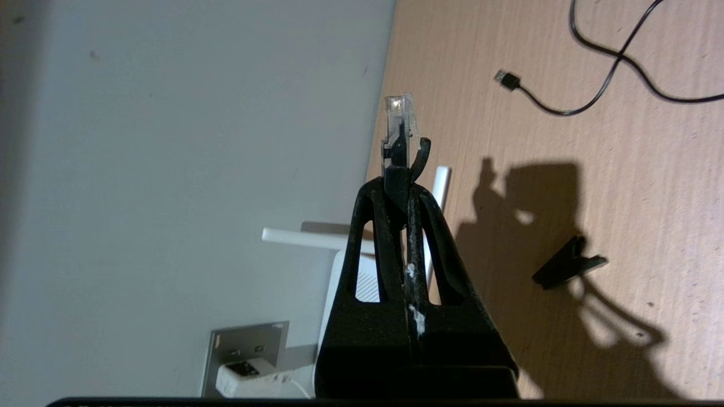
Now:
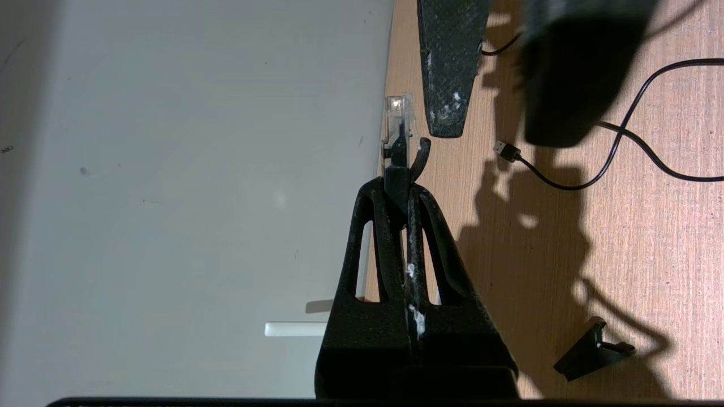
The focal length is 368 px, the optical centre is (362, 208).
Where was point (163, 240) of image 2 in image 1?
[169, 139]
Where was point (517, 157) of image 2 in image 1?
[516, 85]
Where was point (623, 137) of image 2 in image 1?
[620, 63]
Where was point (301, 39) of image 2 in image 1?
out of view
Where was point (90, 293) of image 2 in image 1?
[99, 179]
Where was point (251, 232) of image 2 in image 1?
[254, 144]
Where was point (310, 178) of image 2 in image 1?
[314, 100]
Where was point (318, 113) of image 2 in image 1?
[325, 37]
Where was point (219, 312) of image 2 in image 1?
[220, 217]
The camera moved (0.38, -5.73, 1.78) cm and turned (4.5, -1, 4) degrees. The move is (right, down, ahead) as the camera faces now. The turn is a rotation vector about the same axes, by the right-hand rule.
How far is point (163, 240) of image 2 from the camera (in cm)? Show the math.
Same point in image 1: (169, 139)
Lens distortion: small
With the camera's turn undone = (169, 139) rotated by (-4.5, 1, -4) degrees = (176, 182)
Disparity in y = 182 − 240 = -58 px
Pixels from centre = 182 − 208 = -26 px
Depth = (focal length × move down − pixels from centre × move ahead) ÷ disparity = (368 × (-5.73) − (-26) × 1.78) ÷ (-58) = (-2108.64 − (-46.28)) ÷ (-58) = -2062.36 ÷ (-58) = 35.6 cm
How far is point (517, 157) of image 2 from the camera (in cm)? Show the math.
Same point in image 1: (516, 85)
Lens distortion: small
With the camera's turn undone = (516, 85) rotated by (-4.5, 1, -4) degrees = (512, 105)
Disparity in y = 105 − 157 = -52 px
Pixels from centre = 105 − 208 = -103 px
Depth = (focal length × move down − pixels from centre × move ahead) ÷ disparity = (368 × (-5.73) − (-103) × 1.78) ÷ (-52) = (-2108.64 − (-183.34)) ÷ (-52) = -1925.3 ÷ (-52) = 37.0 cm
